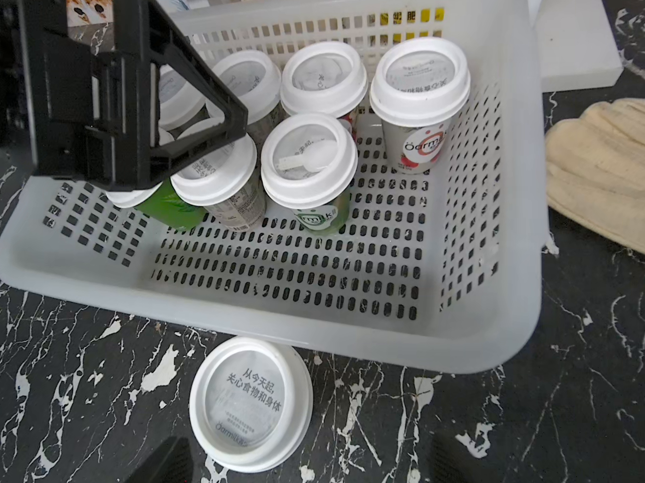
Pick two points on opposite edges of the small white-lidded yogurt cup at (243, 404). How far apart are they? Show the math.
True size ≈ 6.9 cm
Edges: (190, 394), (310, 417)
Apparent size = √((310 - 190)² + (417 - 394)²) = 122 px
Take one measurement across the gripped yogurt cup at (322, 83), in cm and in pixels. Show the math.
True size ≈ 7.3 cm
Edges: (282, 73), (366, 94)
Apparent size = √((366 - 282)² + (94 - 73)²) = 87 px
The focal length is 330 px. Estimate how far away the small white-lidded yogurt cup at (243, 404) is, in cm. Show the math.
Distance from the camera = focal length · true size / apparent size = 330 · 6.9 / 122 = 18.7 cm
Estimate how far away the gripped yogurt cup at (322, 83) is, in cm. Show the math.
Distance from the camera = focal length · true size / apparent size = 330 · 7.3 / 87 = 27.7 cm
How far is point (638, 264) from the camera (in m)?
0.23
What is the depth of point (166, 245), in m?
0.34
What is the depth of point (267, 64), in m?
0.28
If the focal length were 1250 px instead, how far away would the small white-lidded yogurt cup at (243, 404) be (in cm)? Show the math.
Distance from the camera = focal length · true size / apparent size = 1250 · 6.9 / 122 = 70.7 cm
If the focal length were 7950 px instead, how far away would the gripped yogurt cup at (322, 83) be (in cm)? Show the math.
Distance from the camera = focal length · true size / apparent size = 7950 · 7.3 / 87 = 667.1 cm
